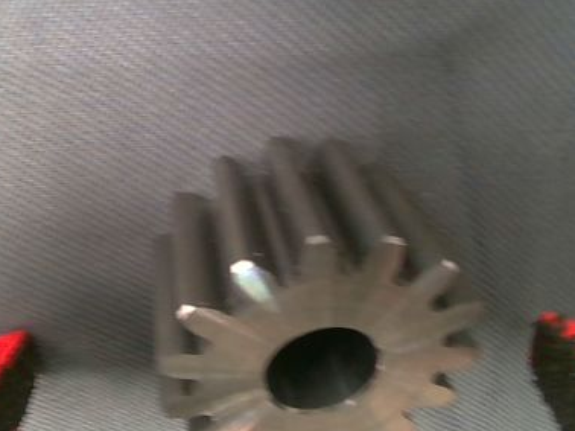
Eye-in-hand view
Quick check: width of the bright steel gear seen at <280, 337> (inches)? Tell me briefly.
Best guess: 1.7 inches.
